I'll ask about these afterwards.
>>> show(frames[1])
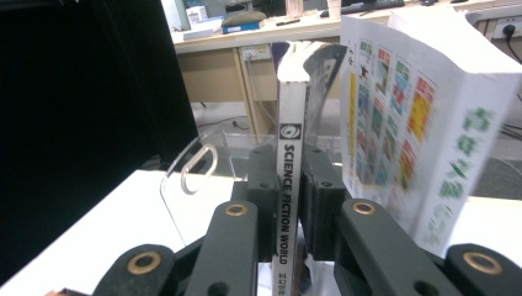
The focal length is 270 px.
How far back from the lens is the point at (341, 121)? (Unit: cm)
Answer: 29.6 centimeters.
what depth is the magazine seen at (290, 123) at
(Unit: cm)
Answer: 8.0 centimeters.
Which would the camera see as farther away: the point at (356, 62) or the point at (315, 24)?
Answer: The point at (315, 24).
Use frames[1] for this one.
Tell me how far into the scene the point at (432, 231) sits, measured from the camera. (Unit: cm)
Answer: 13.2 centimeters.
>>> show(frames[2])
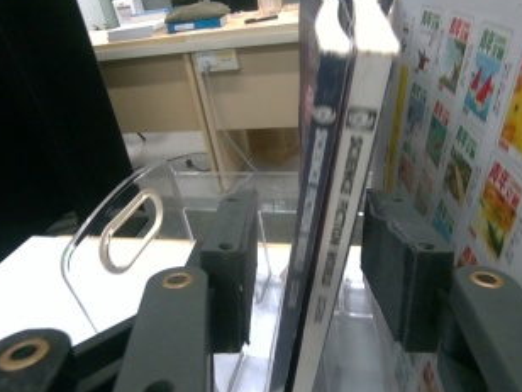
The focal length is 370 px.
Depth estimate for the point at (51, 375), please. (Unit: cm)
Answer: 4.9 centimeters.
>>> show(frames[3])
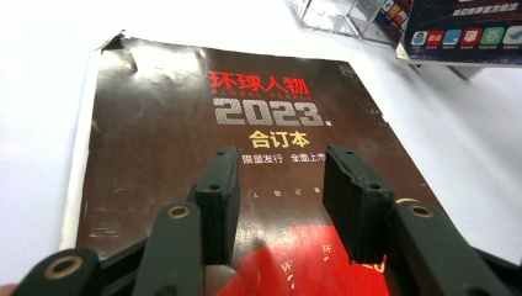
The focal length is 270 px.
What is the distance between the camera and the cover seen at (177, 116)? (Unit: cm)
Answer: 15.9 centimeters.
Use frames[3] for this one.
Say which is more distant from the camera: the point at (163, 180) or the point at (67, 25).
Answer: The point at (67, 25).
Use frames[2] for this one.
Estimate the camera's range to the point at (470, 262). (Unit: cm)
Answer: 12.7 centimeters.
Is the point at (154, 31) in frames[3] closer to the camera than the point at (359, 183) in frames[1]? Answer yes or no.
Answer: Yes.
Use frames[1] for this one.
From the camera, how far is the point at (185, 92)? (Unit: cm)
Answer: 138.1 centimeters.
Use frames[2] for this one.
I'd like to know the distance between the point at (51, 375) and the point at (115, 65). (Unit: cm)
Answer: 179.6 centimeters.
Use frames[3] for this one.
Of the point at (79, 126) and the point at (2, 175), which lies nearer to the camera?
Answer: The point at (2, 175).
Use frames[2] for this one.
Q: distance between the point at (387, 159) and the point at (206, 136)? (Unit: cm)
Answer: 150.9 centimeters.
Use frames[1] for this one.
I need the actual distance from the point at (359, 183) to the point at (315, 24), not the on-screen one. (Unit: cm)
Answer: 130.7 centimeters.
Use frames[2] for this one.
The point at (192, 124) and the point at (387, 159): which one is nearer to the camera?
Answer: The point at (387, 159).
